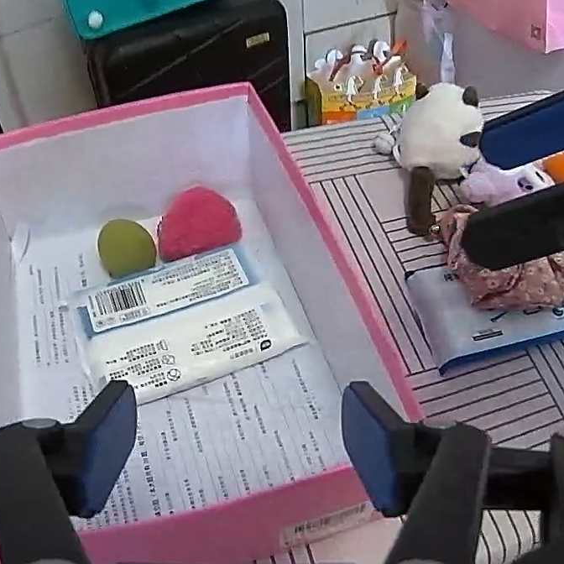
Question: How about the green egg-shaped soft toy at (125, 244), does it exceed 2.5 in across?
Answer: nope

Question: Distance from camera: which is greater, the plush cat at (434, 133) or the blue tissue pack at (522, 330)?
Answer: plush cat

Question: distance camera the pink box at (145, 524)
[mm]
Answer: 225

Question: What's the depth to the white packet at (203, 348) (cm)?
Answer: 38.6

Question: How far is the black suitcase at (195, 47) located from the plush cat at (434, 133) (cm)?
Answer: 64.1

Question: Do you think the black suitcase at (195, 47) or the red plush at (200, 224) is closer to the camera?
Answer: red plush

